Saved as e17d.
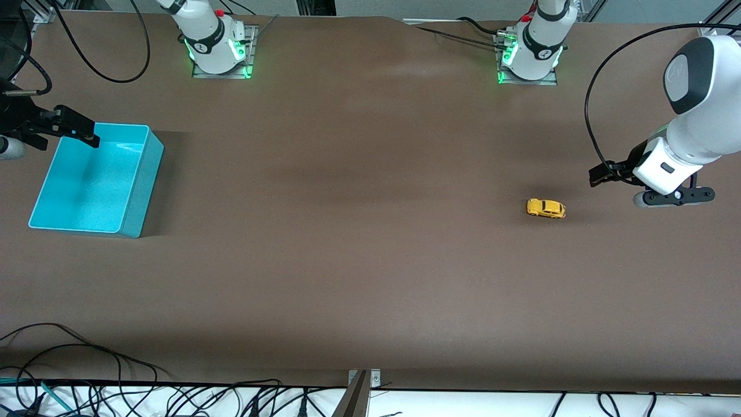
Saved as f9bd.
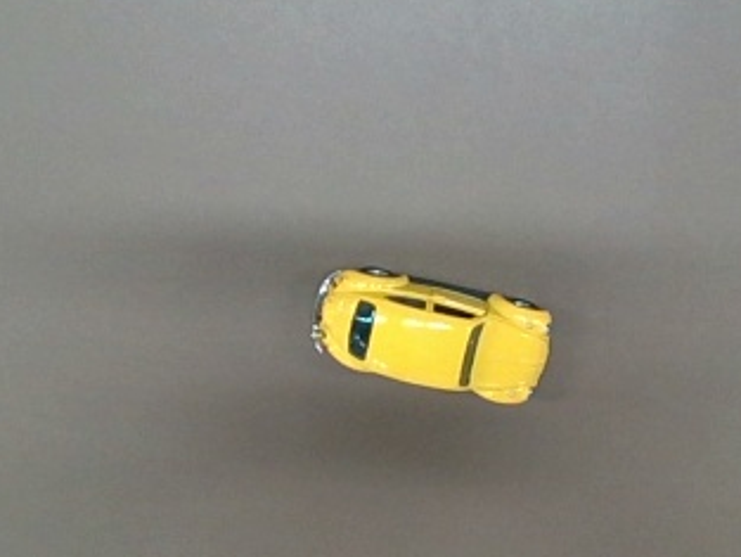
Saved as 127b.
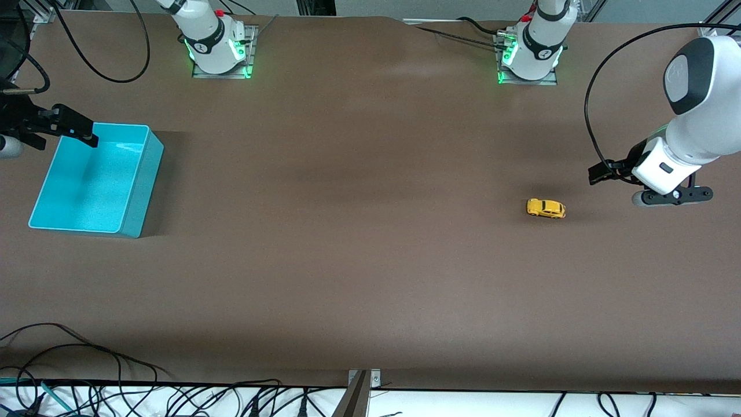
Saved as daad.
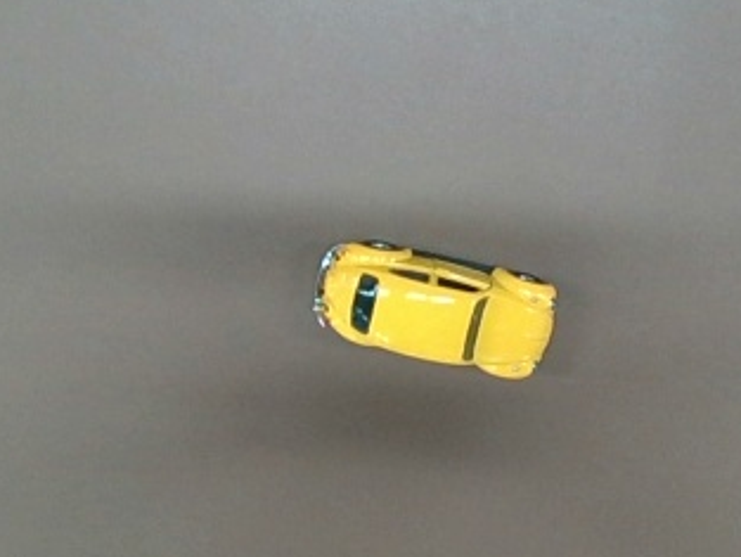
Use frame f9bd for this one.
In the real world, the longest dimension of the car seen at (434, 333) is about 10.8 cm.
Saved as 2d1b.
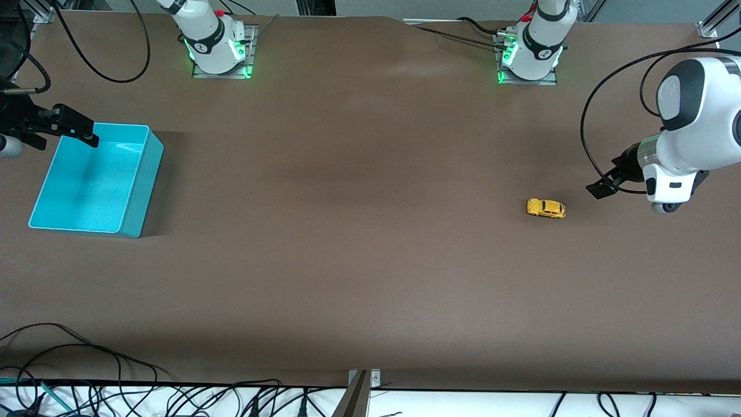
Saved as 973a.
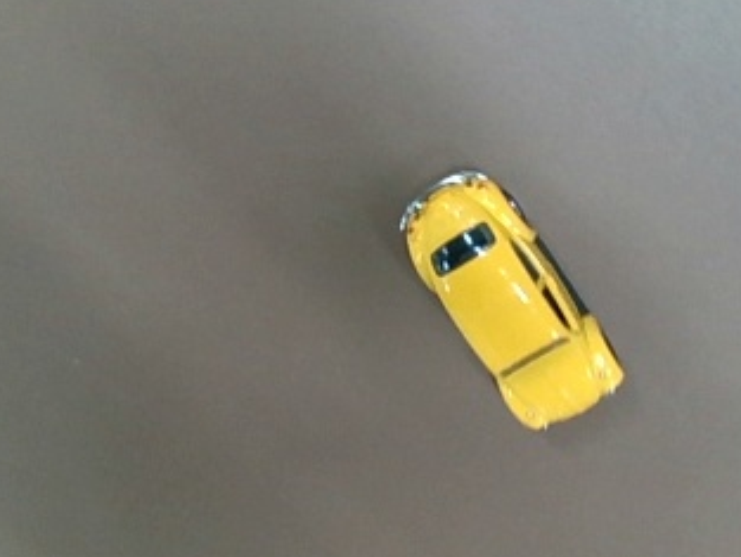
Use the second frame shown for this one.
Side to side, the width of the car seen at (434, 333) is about 4.8 cm.
